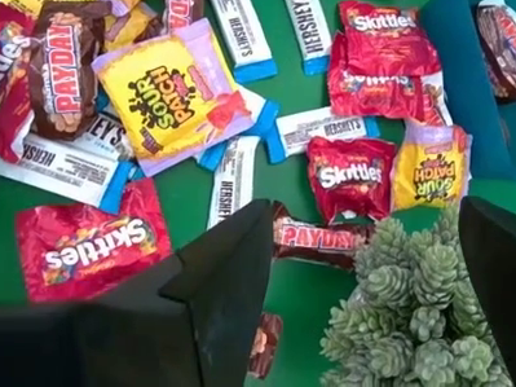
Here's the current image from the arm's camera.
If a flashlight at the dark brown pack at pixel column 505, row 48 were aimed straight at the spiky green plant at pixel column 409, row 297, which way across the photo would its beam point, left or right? left
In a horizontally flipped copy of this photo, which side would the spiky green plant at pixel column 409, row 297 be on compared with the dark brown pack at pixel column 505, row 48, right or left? right
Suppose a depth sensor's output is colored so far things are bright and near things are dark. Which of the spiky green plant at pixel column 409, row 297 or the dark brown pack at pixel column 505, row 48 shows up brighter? the dark brown pack
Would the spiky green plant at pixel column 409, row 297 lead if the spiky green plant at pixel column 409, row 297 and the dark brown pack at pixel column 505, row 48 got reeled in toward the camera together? yes
